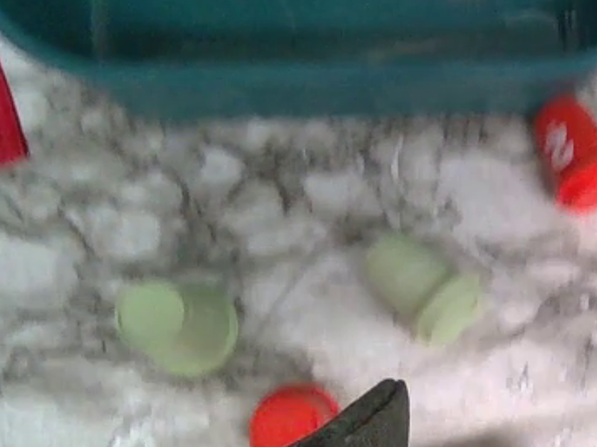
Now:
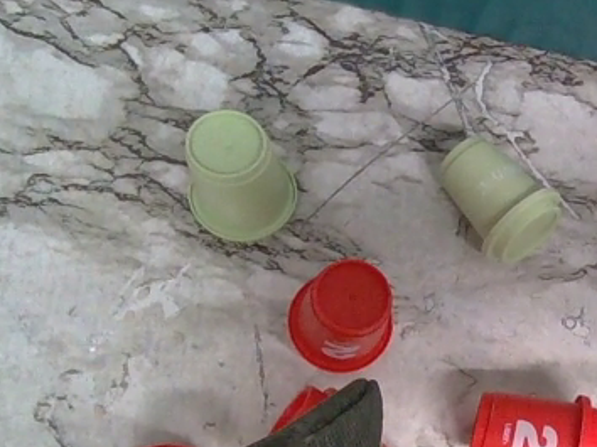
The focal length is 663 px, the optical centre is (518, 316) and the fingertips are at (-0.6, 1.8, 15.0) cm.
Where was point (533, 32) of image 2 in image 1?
[433, 105]
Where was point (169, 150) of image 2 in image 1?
[121, 303]
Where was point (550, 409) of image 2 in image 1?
out of view
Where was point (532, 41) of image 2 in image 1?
[437, 108]
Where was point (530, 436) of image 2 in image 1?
out of view
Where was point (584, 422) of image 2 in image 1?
out of view
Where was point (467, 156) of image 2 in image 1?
[382, 255]
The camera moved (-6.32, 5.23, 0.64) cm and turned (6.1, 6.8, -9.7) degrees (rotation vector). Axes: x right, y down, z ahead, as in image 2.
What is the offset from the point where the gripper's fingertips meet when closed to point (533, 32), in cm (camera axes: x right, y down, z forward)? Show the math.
Match in image 1: (433, 105)
Lens distortion: small
With the camera's turn undone = (433, 105) rotated by (-6.1, -6.8, 9.7) degrees = (386, 159)
Shift in x = 386 - 533 = -147 px
Pixels from centre = 386 - 518 = -132 px
Depth = (focal length * move right - pixels from centre * move ahead) / shift = (663 * (-6.32) - (-132) * 0.64) / (-147) = (-4190.16 - (-84.48)) / (-147) = -4105.68 / (-147) = 27.9 cm
Right of the camera = (x - centre x) * depth / focal length = (533 - 518) * 27.9 / 663 = 0.6 cm
Down from the camera = (y - centre y) * depth / focal length = (32 - 316) * 27.9 / 663 = -12.0 cm
Offset = (right, down, depth) - fingertips = (0.6, -12.0, 27.9) - (-0.6, 1.8, 15.0) = (1.2, -13.8, 12.9) cm
If I closed now, would that point be between the fingertips? no
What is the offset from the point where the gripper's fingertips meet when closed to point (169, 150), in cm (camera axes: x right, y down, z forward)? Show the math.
Match in image 1: (121, 303)
Lens distortion: small
With the camera's turn undone = (121, 303) rotated by (-6.1, -6.8, 9.7) degrees = (9, 296)
Shift in x = 9 - 169 = -160 px
Pixels from centre = 9 - 518 = -509 px
Depth = (focal length * move right - pixels from centre * move ahead) / shift = (663 * (-6.32) - (-509) * 0.64) / (-160) = (-4190.16 - (-325.76)) / (-160) = -3864.4 / (-160) = 24.2 cm
Right of the camera: about -13.0 cm
Down from the camera: about -6.1 cm
Offset = (right, down, depth) - fingertips = (-13.0, -6.1, 24.2) - (-0.6, 1.8, 15.0) = (-12.4, -7.9, 9.2) cm
If I closed now, would that point be between the fingertips? no
